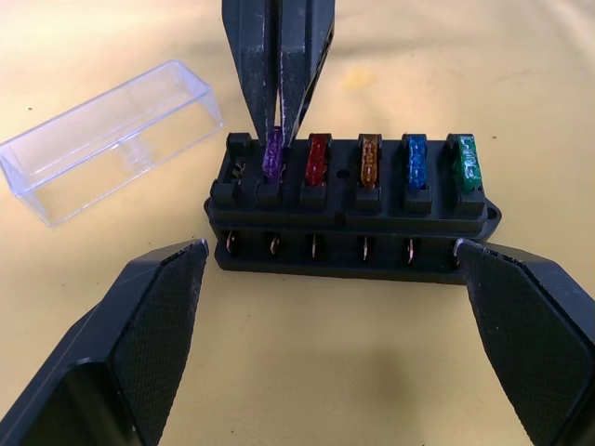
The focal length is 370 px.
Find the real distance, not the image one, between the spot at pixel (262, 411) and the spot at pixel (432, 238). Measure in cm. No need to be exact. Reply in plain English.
The distance is about 8cm.

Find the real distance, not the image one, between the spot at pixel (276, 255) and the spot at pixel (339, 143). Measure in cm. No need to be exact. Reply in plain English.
The distance is about 5cm.

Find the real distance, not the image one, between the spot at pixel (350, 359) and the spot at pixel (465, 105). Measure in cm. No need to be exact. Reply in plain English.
The distance is about 14cm.

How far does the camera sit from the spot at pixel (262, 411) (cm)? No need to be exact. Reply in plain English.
The spot at pixel (262, 411) sits about 11cm away.

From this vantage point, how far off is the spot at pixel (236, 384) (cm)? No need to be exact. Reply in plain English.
The spot at pixel (236, 384) sits about 12cm away.

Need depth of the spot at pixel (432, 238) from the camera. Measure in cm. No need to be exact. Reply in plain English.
About 12cm.

